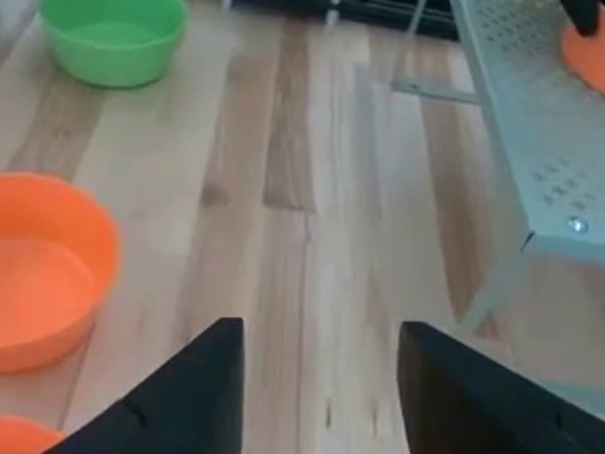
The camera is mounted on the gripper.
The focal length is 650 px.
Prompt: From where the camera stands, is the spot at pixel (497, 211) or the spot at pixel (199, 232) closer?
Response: The spot at pixel (199, 232) is in front.

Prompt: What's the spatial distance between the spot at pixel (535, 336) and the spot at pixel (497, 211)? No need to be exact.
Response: 0.12 m

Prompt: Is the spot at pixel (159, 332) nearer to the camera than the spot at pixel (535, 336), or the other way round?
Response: The spot at pixel (159, 332), by the look of it.

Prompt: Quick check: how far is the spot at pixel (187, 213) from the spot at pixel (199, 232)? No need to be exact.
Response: Close to 0.02 m.

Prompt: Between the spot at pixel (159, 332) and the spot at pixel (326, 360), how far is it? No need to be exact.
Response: About 0.10 m, straight-line.

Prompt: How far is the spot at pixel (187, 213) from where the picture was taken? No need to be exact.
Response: Approximately 0.44 m.

